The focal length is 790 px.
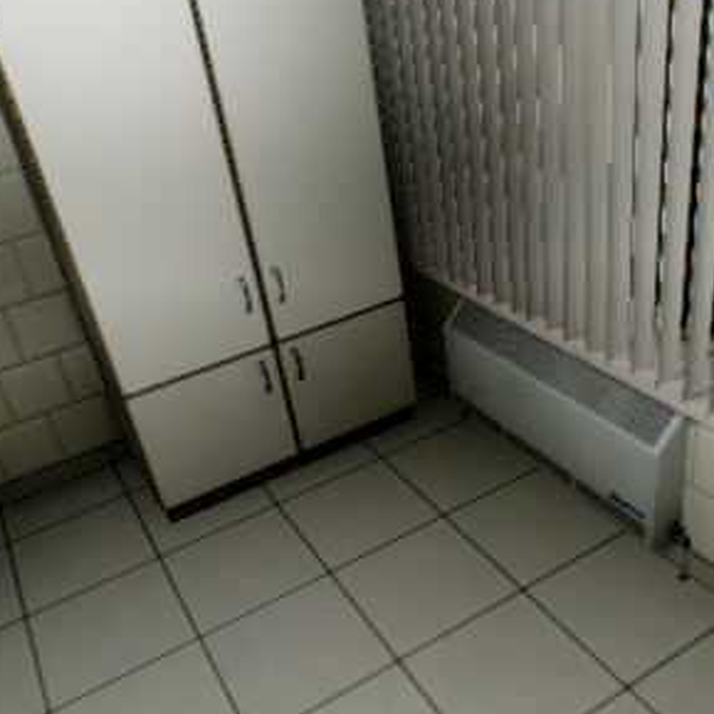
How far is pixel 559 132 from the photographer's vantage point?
94.2 inches

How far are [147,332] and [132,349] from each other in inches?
3.2

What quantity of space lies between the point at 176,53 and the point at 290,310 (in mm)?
985

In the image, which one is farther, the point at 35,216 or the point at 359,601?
the point at 35,216

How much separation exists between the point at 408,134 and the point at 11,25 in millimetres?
1347

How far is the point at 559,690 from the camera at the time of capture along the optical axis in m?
2.27

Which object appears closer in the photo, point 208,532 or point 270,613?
point 270,613

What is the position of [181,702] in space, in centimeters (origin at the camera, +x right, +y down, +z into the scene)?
(-55, 109, 248)

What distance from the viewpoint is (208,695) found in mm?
2487

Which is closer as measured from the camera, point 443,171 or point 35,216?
point 443,171

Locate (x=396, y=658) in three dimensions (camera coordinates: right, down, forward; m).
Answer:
(0.13, 0.97, 2.48)

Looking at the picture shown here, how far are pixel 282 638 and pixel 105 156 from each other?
5.49ft

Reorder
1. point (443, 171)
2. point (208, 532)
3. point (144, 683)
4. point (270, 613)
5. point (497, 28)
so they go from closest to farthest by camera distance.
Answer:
point (497, 28) → point (144, 683) → point (270, 613) → point (443, 171) → point (208, 532)

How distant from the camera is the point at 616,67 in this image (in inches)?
79.8

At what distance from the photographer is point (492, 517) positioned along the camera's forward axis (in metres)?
2.99

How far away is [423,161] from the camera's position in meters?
3.13

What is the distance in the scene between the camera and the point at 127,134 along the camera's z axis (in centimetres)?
264

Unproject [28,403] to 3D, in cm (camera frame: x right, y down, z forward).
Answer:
(-139, 21, 350)

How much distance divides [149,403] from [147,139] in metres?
0.94

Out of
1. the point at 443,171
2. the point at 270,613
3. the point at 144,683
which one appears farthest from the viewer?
the point at 443,171

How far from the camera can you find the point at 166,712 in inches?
96.7

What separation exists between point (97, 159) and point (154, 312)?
55 cm

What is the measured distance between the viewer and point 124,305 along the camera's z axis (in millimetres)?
2828
